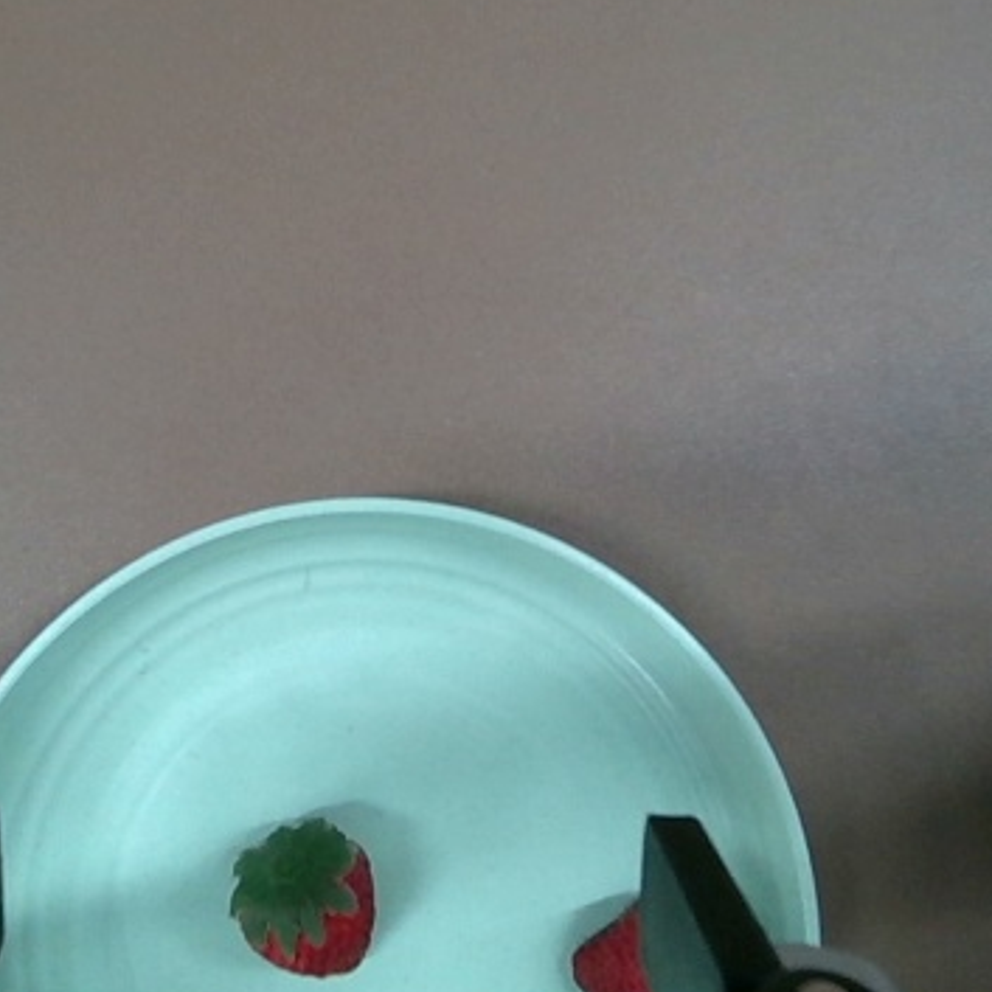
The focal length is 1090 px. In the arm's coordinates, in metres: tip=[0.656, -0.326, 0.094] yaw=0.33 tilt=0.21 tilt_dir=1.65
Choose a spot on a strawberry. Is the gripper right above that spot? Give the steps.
Strawberry: pixel (304, 897)
Going straight down, the gripper lands at: (329, 769)
Gap right in the picture: about -0.005 m
Gap up in the picture: about -0.023 m
Picture right, in the arm's axes = (cos(yaw), sin(yaw)) = (cos(0.33), sin(0.33)) = (0.946, 0.324)
Picture up, in the arm's axes = (-sin(yaw), cos(yaw)) = (-0.324, 0.946)
Move = gap right * picture right + gap up * picture up = -0.005 * (0.946, 0.324) + (-0.023) * (-0.324, 0.946) = (0.003, -0.023) m
Target = tip + move = (0.656, -0.326) + (0.003, -0.023) = (0.659, -0.349) m
Length of the move = sqrt(0.003^2 + (-0.023)^2) = 0.023 m
Lined up (within 0.02 m)? 0.023 >= 0.02, so no
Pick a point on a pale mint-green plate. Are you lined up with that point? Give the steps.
Pale mint-green plate: pixel (417, 673)
Going straight down, the gripper lands at: (329, 769)
Gap right in the picture: about 0.021 m
Gap up in the picture: about 0.022 m
Picture right, in the arm's axes = (cos(yaw), sin(yaw)) = (cos(0.33), sin(0.33)) = (0.946, 0.324)
Picture up, in the arm's axes = (-sin(yaw), cos(yaw)) = (-0.324, 0.946)
Move = gap right * picture right + gap up * picture up = 0.021 * (0.946, 0.324) + 0.022 * (-0.324, 0.946) = (0.013, 0.028) m
Target = tip + move = (0.656, -0.326) + (0.013, 0.028) = (0.669, -0.298) m
Length of the move = sqrt(0.013^2 + 0.028^2) = 0.031 m
Lined up (within 0.02 m)? 0.031 >= 0.02, so no
